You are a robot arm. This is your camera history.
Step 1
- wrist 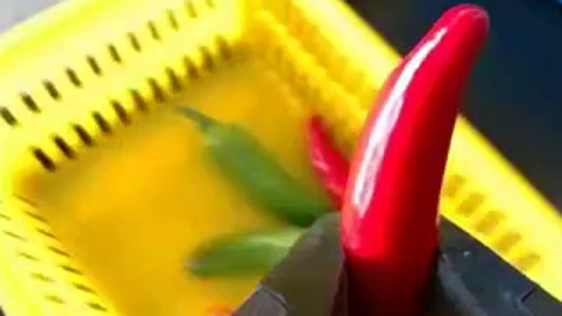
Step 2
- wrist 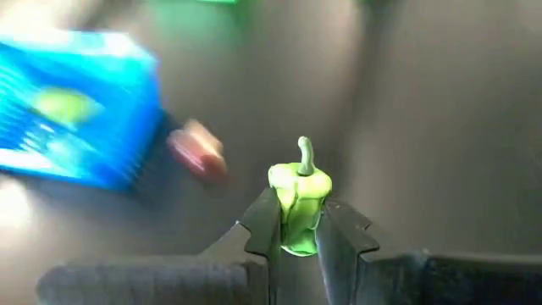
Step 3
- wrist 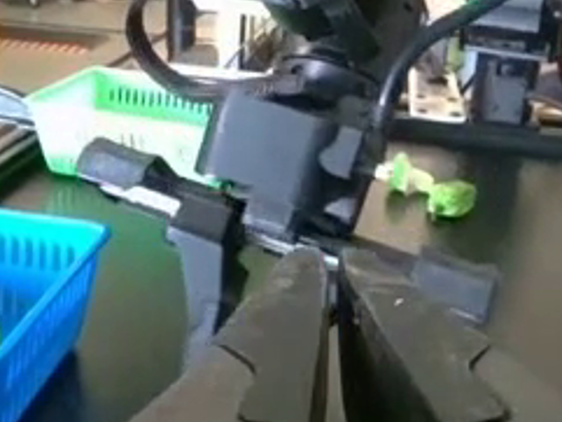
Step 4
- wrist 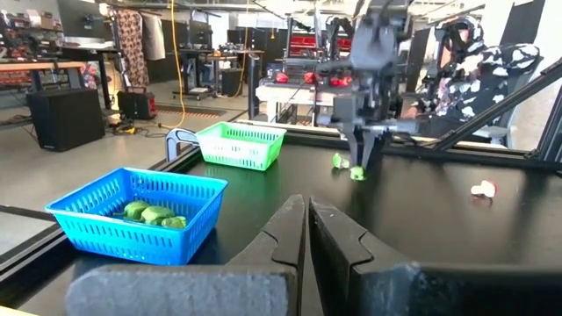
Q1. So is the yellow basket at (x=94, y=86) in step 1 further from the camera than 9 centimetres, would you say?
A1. yes

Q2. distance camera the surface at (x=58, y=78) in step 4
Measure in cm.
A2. about 352.5 centimetres

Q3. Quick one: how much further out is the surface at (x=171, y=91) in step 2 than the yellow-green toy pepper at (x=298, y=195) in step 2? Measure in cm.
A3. about 17.4 centimetres

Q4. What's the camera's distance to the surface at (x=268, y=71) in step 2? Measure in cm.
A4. about 26.6 centimetres

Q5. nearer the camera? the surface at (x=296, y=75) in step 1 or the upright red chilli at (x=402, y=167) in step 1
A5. the upright red chilli at (x=402, y=167) in step 1

